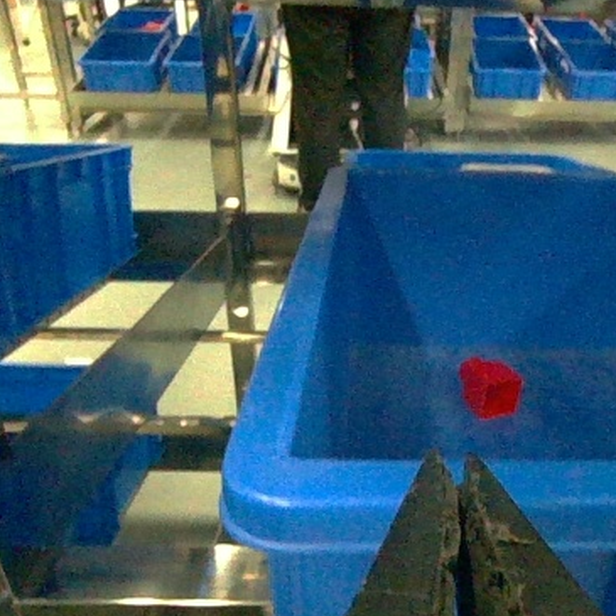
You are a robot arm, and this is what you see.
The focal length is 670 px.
How far apart are the jaw tips and the red block? Report lengths in mm. roughly 424 mm
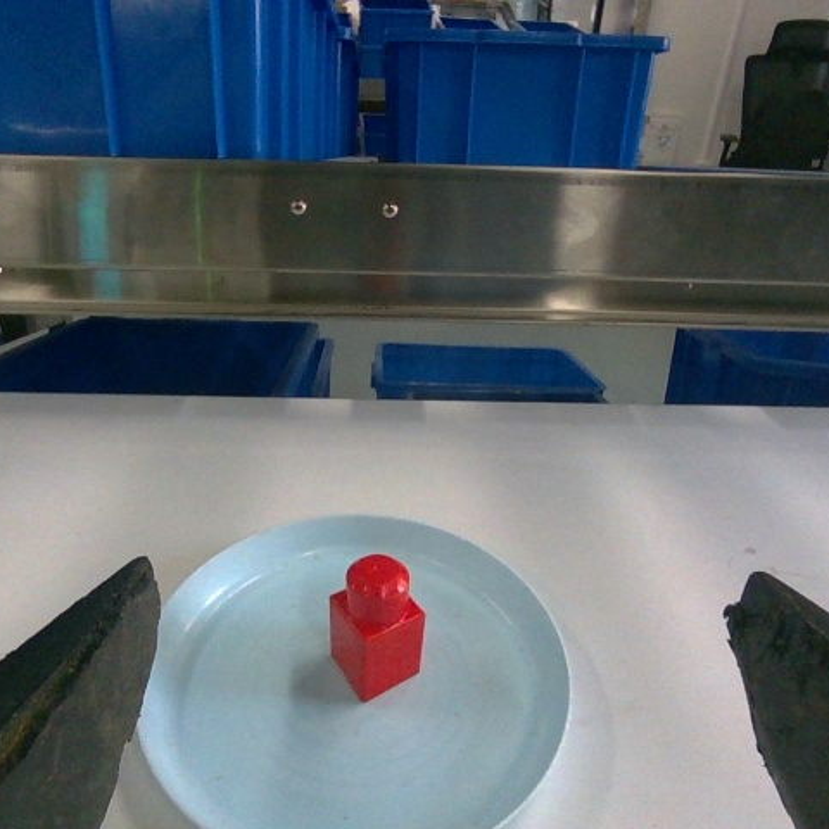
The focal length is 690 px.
How far apart are the jaw tips and the pale-blue plate at pixel (253, 693)? Report lengths in mm. roughly 222 mm
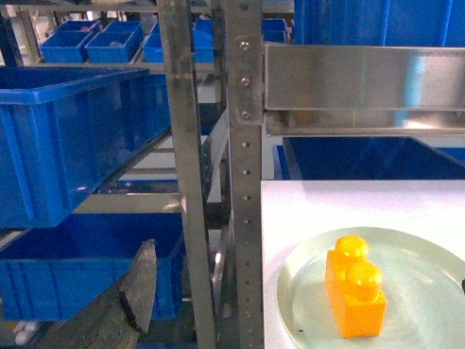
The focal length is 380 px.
How far apart are the jaw tips and the green plate at pixel (426, 340)? Report lengths in mm. roughly 238 mm
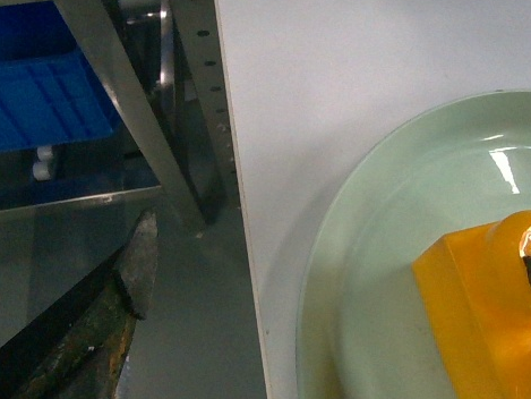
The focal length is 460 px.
How far apart are the jaw tips and the yellow block at pixel (486, 315)? Report lengths in mm. roughly 44 mm
